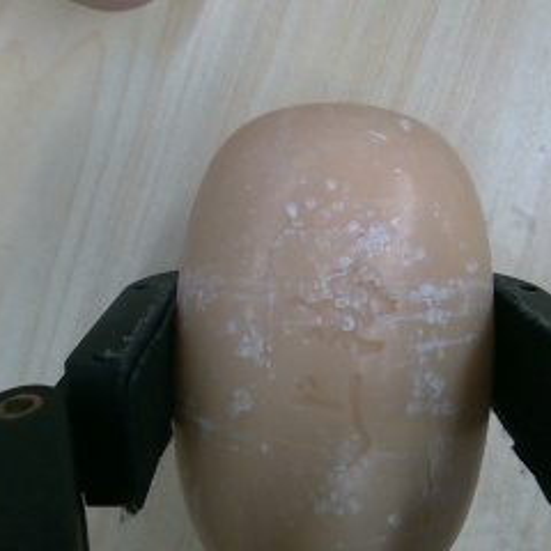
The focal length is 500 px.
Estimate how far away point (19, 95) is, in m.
0.14
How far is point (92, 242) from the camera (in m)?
0.14
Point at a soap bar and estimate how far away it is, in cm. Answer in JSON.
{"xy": [334, 292], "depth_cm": 7.4}
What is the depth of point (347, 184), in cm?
7.7
